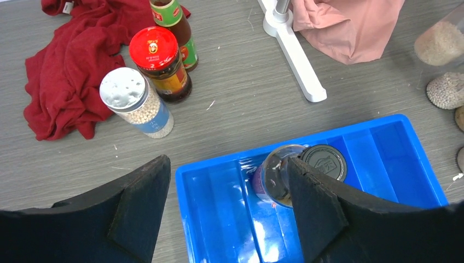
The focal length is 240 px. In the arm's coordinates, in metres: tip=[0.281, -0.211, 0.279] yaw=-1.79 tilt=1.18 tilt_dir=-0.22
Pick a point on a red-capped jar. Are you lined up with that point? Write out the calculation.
Red-capped jar: at (160, 63)
Going straight down, the gripper lands at: (227, 191)
Offset right in the picture ≈ -0.091 m
Offset up in the picture ≈ 0.155 m
Picture right, in the arm's axes = (cos(yaw), sin(yaw)) = (cos(-1.79), sin(-1.79)) = (-0.217, -0.976)
Picture up, in the arm's axes = (-sin(yaw), cos(yaw)) = (0.976, -0.217)
Move = offset right × picture right + offset up × picture up = -0.091 × (-0.217, -0.976) + 0.155 × (0.976, -0.217) = (0.171, 0.055) m
New position = tip + move = (0.281, -0.211) + (0.171, 0.055) = (0.452, -0.156) m
Distance to move = √(0.171² + 0.055²) = 0.180 m
Lined up (within 0.02 m)? 0.180 ≥ 0.02, so no
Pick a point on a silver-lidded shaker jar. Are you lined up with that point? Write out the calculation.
Silver-lidded shaker jar: at (135, 101)
Going straight down, the gripper lands at: (227, 191)
Offset right in the picture ≈ -0.112 m
Offset up in the picture ≈ 0.094 m
Picture right, in the arm's axes = (cos(yaw), sin(yaw)) = (cos(-1.79), sin(-1.79)) = (-0.217, -0.976)
Picture up, in the arm's axes = (-sin(yaw), cos(yaw)) = (0.976, -0.217)
Move = offset right × picture right + offset up × picture up = -0.112 × (-0.217, -0.976) + 0.094 × (0.976, -0.217) = (0.116, 0.089) m
New position = tip + move = (0.281, -0.211) + (0.116, 0.089) = (0.397, -0.122) m
Distance to move = √(0.116² + 0.089²) = 0.146 m
Lined up (within 0.02 m)? 0.146 ≥ 0.02, so no
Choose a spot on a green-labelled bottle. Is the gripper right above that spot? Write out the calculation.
Green-labelled bottle: at (174, 24)
Going straight down, the gripper lands at: (227, 191)
Offset right in the picture ≈ -0.078 m
Offset up in the picture ≈ 0.221 m
Picture right, in the arm's axes = (cos(yaw), sin(yaw)) = (cos(-1.79), sin(-1.79)) = (-0.217, -0.976)
Picture up, in the arm's axes = (-sin(yaw), cos(yaw)) = (0.976, -0.217)
Move = offset right × picture right + offset up × picture up = -0.078 × (-0.217, -0.976) + 0.221 × (0.976, -0.217) = (0.233, 0.028) m
New position = tip + move = (0.281, -0.211) + (0.233, 0.028) = (0.514, -0.183) m
Distance to move = √(0.233² + 0.028²) = 0.235 m
Lined up (within 0.02 m)? 0.235 ≥ 0.02, so no
